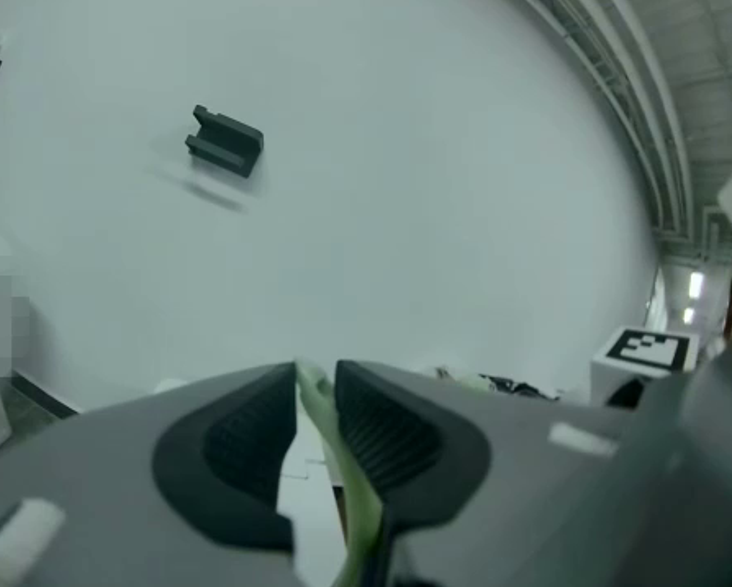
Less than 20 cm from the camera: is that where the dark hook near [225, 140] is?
no
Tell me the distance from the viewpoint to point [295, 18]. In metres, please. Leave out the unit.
0.416
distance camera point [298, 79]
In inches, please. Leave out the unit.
19.0
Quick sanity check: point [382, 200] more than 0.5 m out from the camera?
yes
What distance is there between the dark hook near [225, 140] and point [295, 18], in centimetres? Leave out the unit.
45.1
